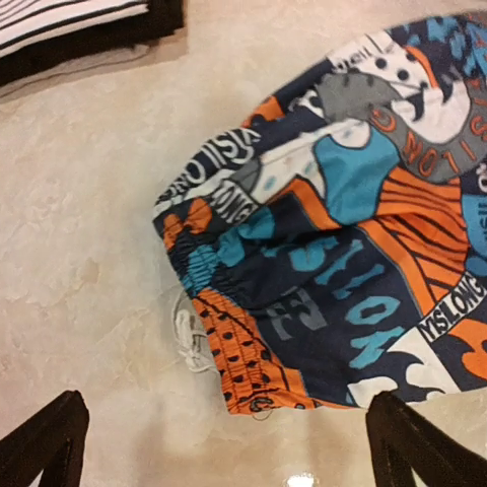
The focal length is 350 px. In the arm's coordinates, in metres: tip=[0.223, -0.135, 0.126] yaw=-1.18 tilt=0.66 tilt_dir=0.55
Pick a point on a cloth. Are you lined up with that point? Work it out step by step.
Cloth: pixel (348, 259)
Going straight down, the gripper lands at: (246, 368)
Gap right in the image: about 0.054 m
Gap up in the image: about 0.058 m
Image right, in the arm's axes = (cos(yaw), sin(yaw)) = (cos(-1.18), sin(-1.18)) = (0.381, -0.925)
Image up, in the arm's axes = (-sin(yaw), cos(yaw)) = (0.925, 0.381)
Move = gap right * image right + gap up * image up = 0.054 * (0.381, -0.925) + 0.058 * (0.925, 0.381) = (0.074, -0.028) m
Target = tip + move = (0.223, -0.135) + (0.074, -0.028) = (0.297, -0.163) m
Distance to move = sqrt(0.074^2 + (-0.028)^2) = 0.079 m
Lined up (within 0.02 m)? 0.079 >= 0.02, so no
